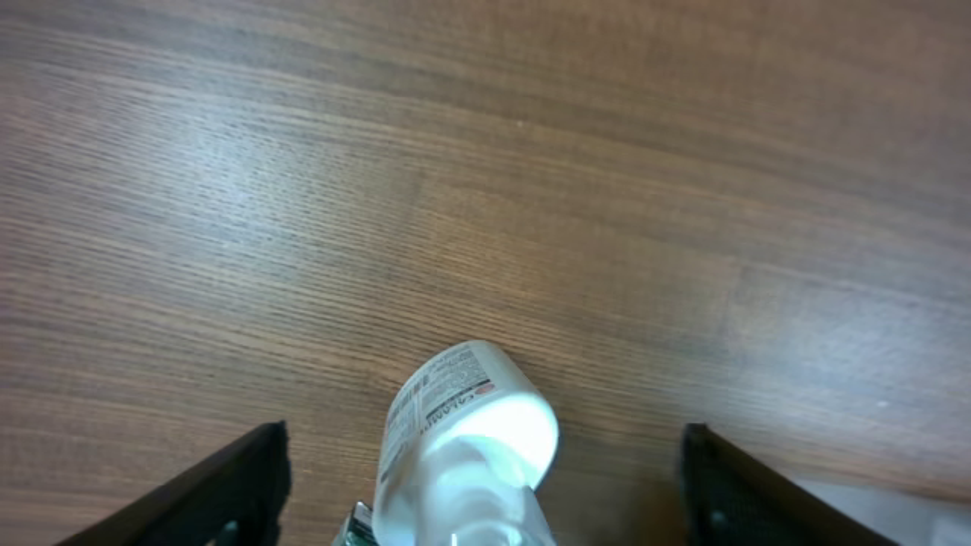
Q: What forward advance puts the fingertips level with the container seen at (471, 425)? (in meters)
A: 0.03 m
